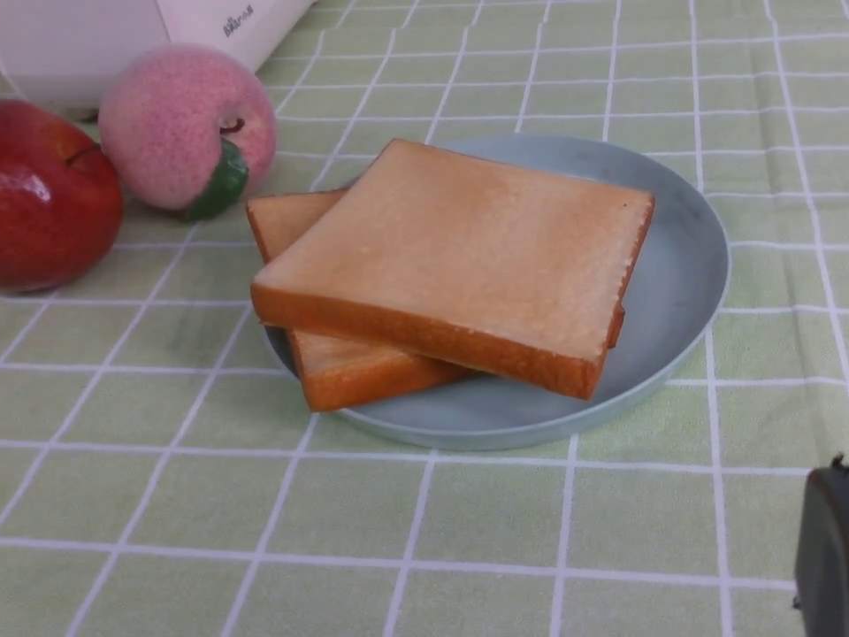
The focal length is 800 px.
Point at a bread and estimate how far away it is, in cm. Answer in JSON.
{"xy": [466, 266], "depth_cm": 28.3}
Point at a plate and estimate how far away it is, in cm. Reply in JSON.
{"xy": [478, 414], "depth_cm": 28.7}
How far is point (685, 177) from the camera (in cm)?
39.1
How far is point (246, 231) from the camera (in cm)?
38.8
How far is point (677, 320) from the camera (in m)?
0.311
